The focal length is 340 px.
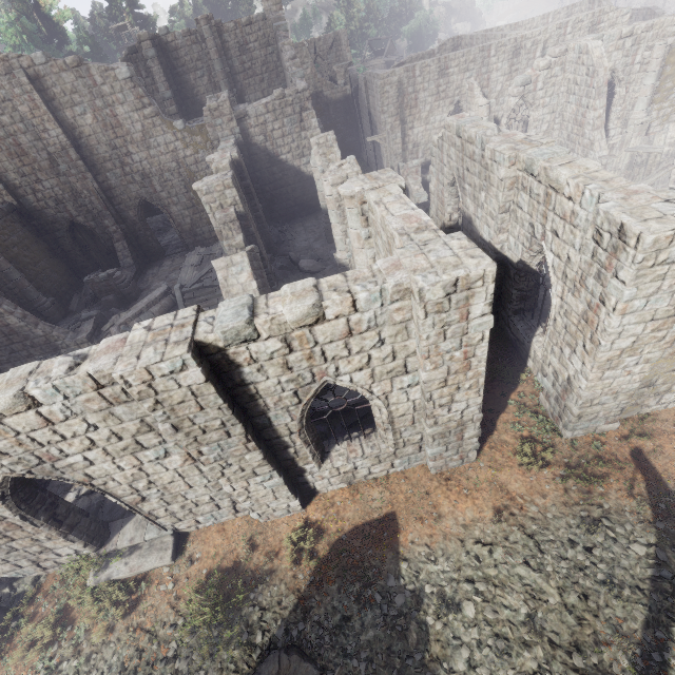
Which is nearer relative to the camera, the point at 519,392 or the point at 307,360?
the point at 307,360

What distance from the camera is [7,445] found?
20.8ft

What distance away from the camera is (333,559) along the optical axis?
8391 millimetres

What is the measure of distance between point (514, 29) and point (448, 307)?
37642 mm

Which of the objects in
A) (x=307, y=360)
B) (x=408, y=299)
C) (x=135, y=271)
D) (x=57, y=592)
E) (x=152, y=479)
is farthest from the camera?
(x=135, y=271)

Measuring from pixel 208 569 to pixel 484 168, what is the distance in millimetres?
13924

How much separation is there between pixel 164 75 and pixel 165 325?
92.6ft

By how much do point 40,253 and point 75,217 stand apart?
312 centimetres

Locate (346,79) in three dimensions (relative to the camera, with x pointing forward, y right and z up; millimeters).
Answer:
(33125, 880, 25310)

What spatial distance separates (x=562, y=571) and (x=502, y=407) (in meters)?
4.30

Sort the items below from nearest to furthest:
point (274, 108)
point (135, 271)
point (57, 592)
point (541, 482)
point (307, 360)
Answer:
point (307, 360)
point (541, 482)
point (57, 592)
point (274, 108)
point (135, 271)

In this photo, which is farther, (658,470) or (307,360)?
(658,470)

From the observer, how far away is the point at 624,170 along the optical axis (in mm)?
17844

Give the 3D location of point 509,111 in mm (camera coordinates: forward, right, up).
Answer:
(21078, 10770, 14129)

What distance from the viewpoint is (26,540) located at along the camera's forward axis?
27.9ft

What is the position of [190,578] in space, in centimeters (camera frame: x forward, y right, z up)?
(883, -385, -630)

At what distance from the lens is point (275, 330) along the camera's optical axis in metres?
5.73

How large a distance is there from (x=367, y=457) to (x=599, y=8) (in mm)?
31529

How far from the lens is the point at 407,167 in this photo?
2242cm

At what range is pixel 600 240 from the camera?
249 inches

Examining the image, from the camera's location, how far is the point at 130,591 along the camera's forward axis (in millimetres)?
8867

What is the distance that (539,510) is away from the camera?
8.12 metres

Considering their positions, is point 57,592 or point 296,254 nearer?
point 57,592
